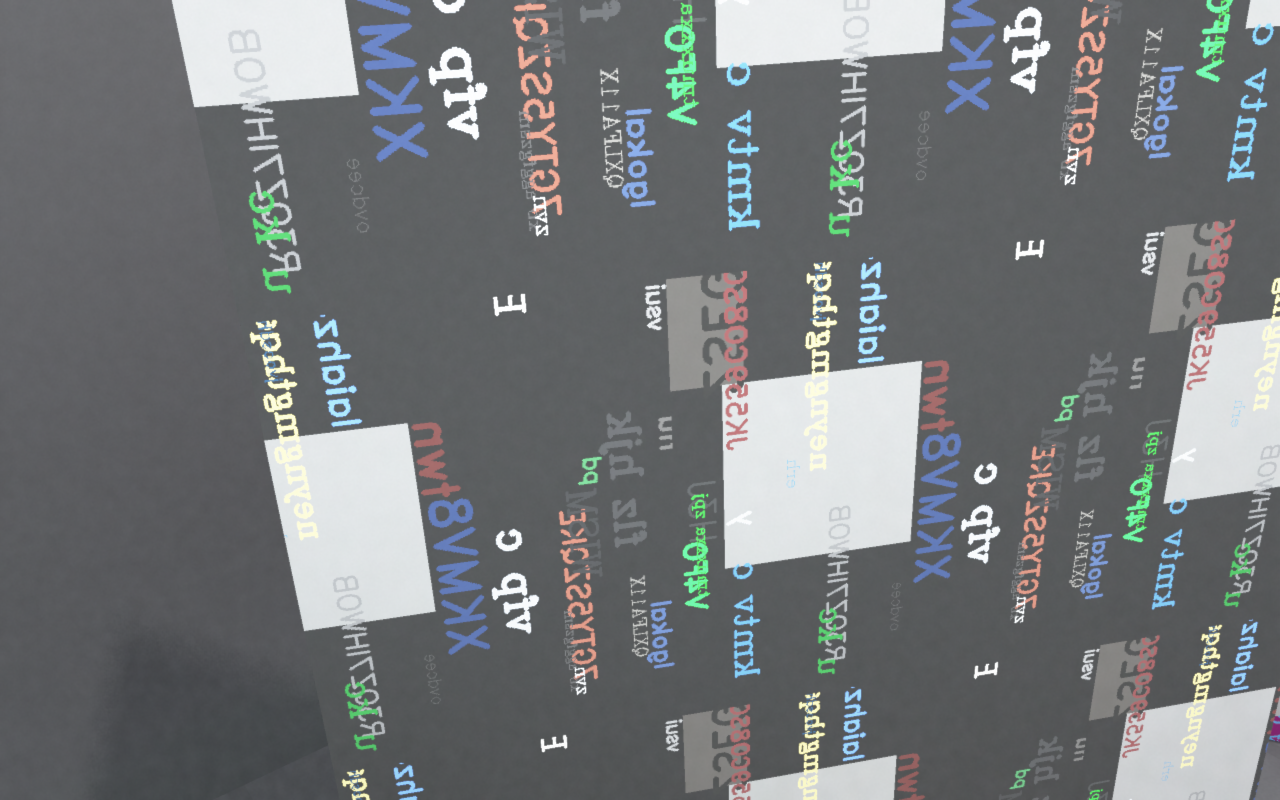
Out of the surface at (563, 719) and the surface at (99, 340), the one further from the camera is the surface at (99, 340).
Of the surface at (1035, 617) and the surface at (538, 365), nearest the camera position is the surface at (538, 365).
The surface at (646, 377) appears at a camera distance of 171 millimeters.
The distance between the camera and the surface at (887, 574) comes out to 196 millimeters.
By my estimate, the surface at (988, 427) is 187 millimeters from the camera.
